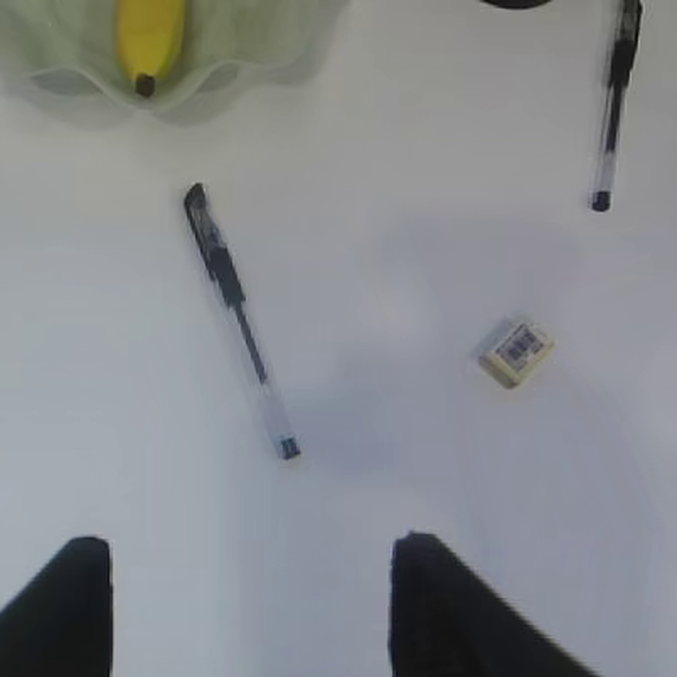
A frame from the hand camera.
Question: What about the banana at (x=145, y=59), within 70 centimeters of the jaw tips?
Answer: Yes.

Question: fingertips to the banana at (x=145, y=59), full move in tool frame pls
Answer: 5.0 centimeters to the left, 7.1 centimeters up, 33.4 centimeters forward.

